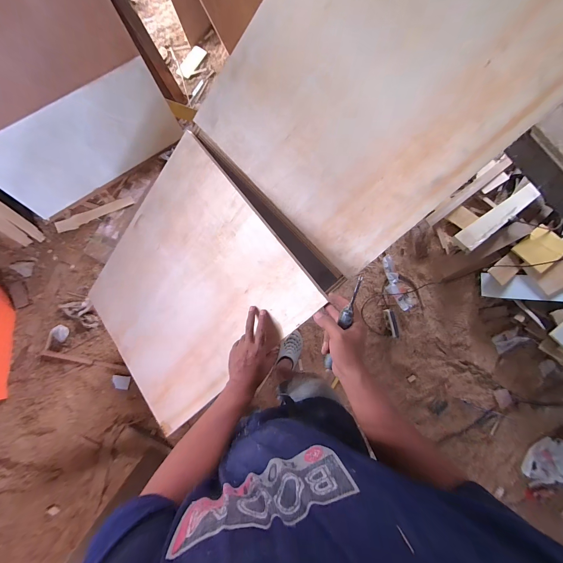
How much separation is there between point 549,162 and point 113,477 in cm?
242.7

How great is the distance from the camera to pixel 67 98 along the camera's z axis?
3.850 ft

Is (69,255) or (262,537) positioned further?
(69,255)

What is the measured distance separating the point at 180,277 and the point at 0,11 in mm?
1221

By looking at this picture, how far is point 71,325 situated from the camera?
4.596 feet

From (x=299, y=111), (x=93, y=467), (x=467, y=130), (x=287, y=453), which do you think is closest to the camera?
(x=287, y=453)

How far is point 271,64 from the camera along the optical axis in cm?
60.1

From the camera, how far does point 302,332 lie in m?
1.50

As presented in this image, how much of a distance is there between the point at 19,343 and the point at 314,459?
1796 mm

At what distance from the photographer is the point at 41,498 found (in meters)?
1.33

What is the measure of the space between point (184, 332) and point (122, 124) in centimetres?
120.9

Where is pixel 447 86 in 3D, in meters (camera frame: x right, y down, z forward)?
(0.331, -0.389, 0.521)

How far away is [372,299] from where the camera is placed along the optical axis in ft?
5.19

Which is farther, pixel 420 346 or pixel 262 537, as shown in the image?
pixel 420 346

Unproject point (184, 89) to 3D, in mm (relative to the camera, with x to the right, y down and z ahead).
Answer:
(-577, -1144, 1552)

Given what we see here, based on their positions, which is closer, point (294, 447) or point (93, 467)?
point (294, 447)

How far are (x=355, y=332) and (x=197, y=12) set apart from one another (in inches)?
79.24

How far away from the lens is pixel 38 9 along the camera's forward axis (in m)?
0.98

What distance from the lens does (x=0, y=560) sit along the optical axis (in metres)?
1.28

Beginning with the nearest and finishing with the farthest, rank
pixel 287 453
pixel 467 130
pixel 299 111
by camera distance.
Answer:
pixel 287 453 < pixel 467 130 < pixel 299 111

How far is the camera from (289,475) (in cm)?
31.1

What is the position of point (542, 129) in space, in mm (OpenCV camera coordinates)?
(906, -527, 906)

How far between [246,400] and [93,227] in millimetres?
1440
